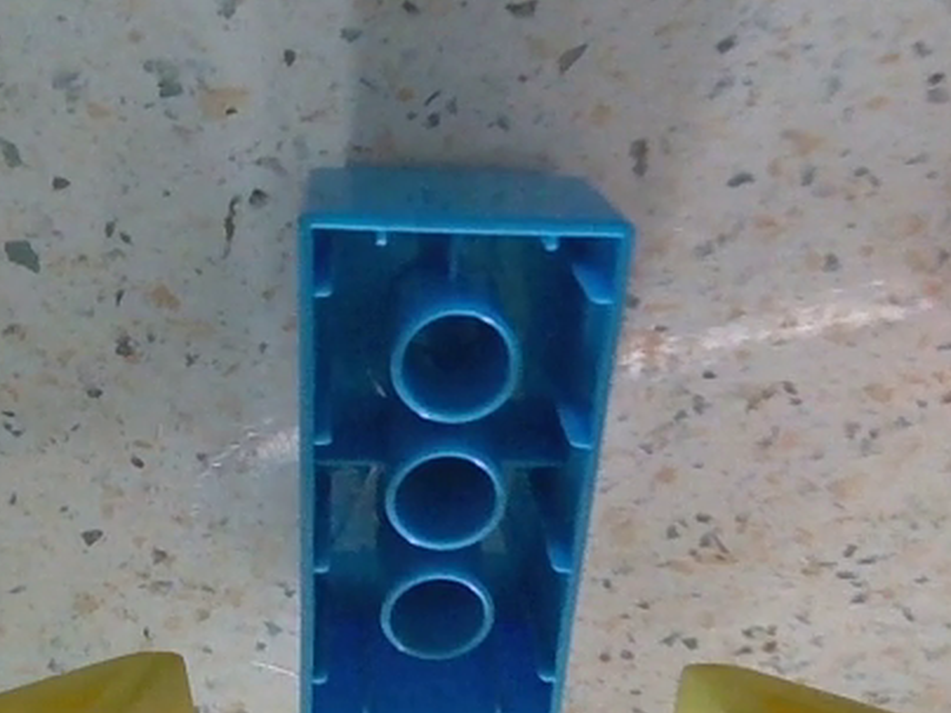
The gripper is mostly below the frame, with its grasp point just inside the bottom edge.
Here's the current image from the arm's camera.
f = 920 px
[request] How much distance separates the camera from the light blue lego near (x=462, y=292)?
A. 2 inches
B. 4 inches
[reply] B
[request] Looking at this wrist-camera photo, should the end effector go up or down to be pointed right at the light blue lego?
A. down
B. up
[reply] B
